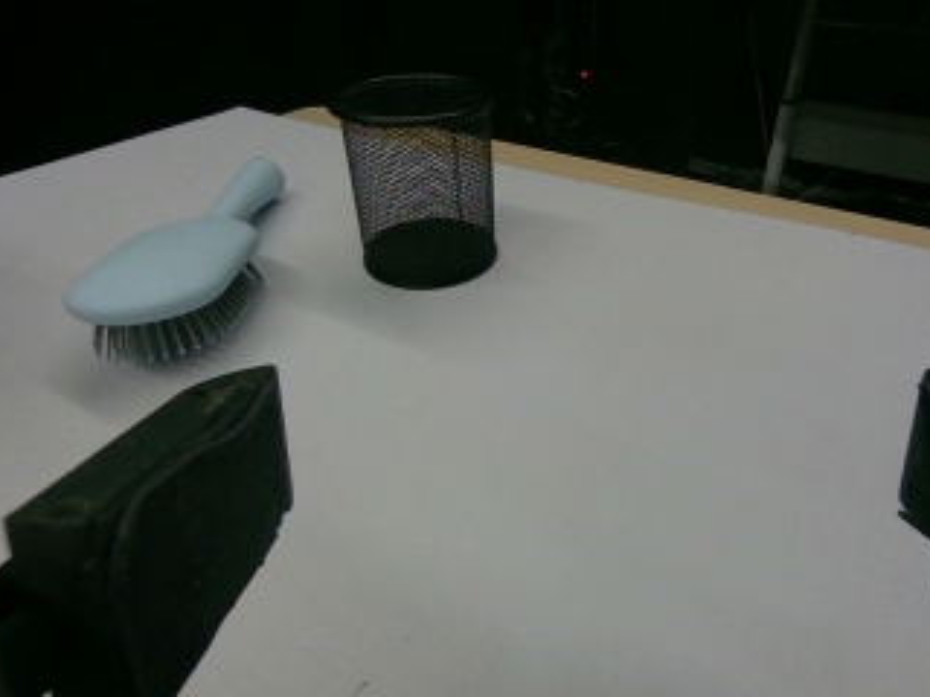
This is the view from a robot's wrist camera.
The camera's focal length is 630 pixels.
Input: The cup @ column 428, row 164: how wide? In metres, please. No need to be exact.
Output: Approximately 0.08 m.
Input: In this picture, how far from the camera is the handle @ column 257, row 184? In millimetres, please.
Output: Approximately 440 mm.
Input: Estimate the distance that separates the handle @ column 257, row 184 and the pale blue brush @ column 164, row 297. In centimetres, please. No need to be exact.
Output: Approximately 18 cm.
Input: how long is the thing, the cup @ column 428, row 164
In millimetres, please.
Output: Approximately 126 mm.
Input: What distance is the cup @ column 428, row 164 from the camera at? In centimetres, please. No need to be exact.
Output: Approximately 32 cm.
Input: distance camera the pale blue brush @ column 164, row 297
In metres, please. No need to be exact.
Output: Approximately 0.28 m.
